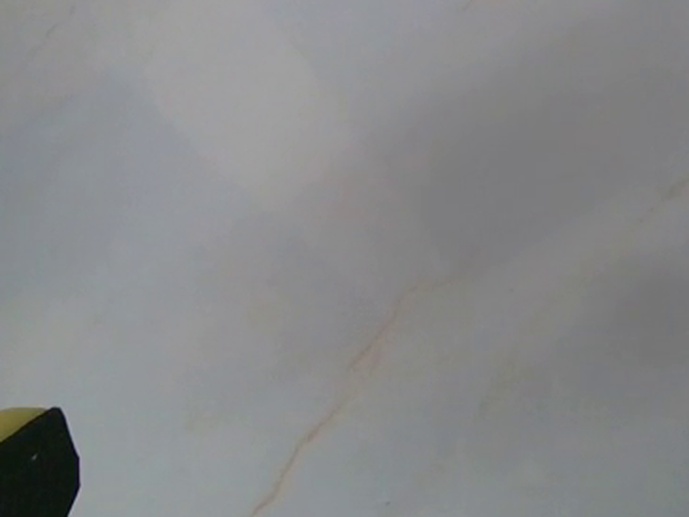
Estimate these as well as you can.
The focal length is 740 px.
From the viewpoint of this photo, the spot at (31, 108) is 38.1 cm away.
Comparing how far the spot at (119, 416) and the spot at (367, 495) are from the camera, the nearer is the spot at (367, 495).
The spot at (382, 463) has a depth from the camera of 23.1 cm.
